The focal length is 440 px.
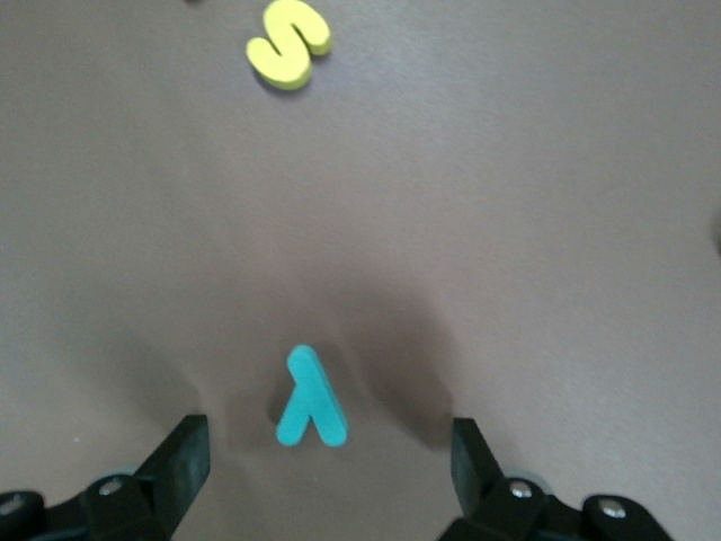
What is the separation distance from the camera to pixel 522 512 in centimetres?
9.8

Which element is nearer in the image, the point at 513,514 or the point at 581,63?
the point at 513,514

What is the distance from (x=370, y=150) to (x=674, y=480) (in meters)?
0.16

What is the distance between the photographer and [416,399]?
154 millimetres

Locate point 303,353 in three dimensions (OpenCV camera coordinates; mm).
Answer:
(-20, 27, 146)

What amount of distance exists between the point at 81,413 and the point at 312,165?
120 mm

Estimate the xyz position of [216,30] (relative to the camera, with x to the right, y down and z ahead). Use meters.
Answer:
(-0.047, -0.078, 0.140)

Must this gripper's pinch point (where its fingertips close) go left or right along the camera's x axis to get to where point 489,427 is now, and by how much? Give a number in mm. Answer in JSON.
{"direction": "right", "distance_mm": 56}

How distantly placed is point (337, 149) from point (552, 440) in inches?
4.99

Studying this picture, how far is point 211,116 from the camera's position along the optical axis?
14.3cm

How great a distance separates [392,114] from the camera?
5.62 inches

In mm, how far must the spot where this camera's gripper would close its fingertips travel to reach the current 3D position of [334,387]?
22

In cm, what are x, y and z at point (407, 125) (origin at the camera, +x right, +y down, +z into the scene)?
(1.4, -4.8, 14.3)

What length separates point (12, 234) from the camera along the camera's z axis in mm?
147

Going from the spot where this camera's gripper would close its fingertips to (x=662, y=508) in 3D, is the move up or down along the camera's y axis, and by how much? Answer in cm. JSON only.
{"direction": "down", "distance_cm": 2.7}

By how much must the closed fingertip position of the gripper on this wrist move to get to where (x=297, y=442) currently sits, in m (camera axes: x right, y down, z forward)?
(-0.012, 0.001, -0.009)

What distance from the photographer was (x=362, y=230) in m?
0.15

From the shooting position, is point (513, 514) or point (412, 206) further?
point (412, 206)

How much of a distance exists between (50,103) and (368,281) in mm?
121

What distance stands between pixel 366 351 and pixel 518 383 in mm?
55

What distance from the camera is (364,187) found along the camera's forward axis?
0.14m

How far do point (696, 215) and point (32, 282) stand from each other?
229 millimetres

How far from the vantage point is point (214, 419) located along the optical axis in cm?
15.4

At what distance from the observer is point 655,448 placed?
155 mm

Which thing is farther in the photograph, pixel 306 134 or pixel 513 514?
pixel 306 134
